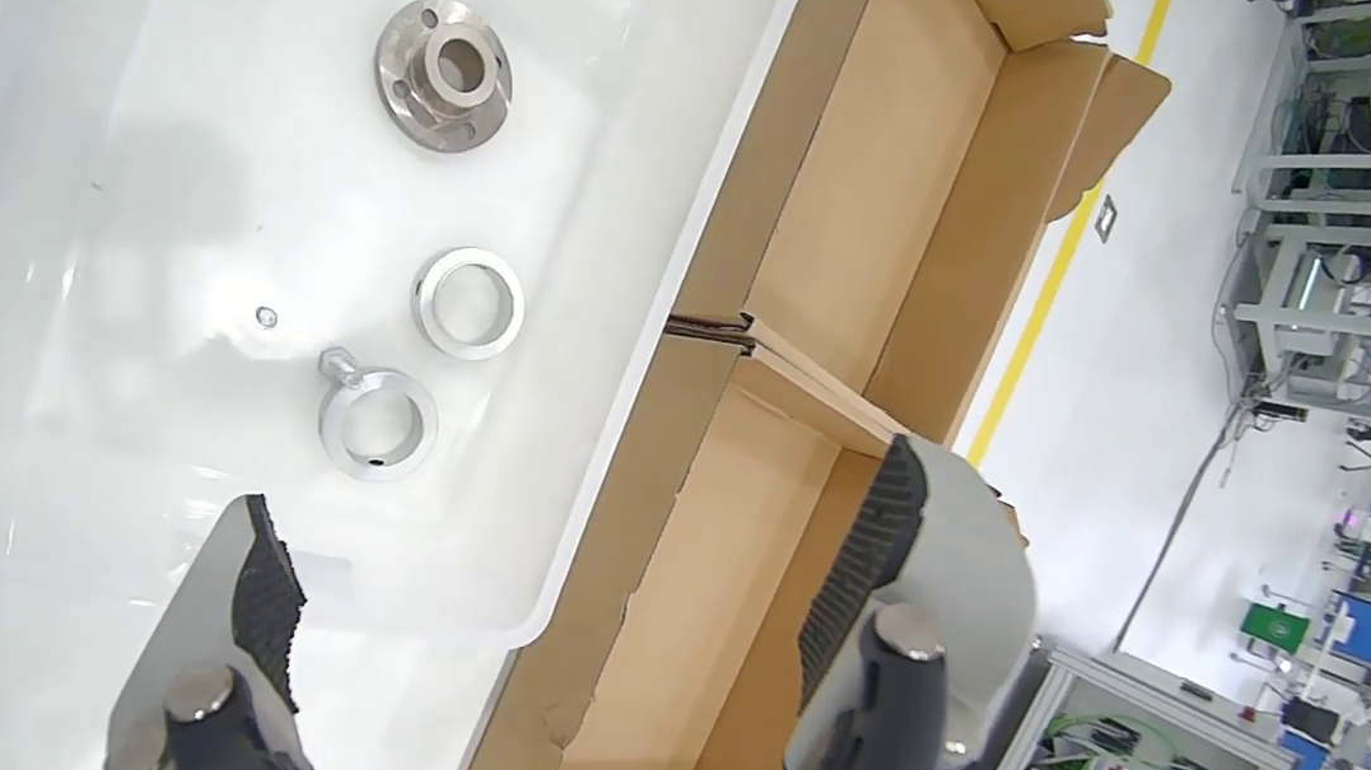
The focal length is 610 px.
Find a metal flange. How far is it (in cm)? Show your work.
Pixel: (444, 73)
Edge pixels: (381, 96), (504, 55)
Size in pixels = sqrt((504 - 381)**2 + (96 - 55)**2) = 130 px
True size ~ 5.2 cm
Distance from the camera = focal length * true size / size in pixels = 610 * 5.2 / 130 = 24.4 cm
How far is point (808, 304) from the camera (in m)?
0.388
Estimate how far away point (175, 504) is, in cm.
24.6
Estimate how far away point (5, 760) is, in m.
0.239
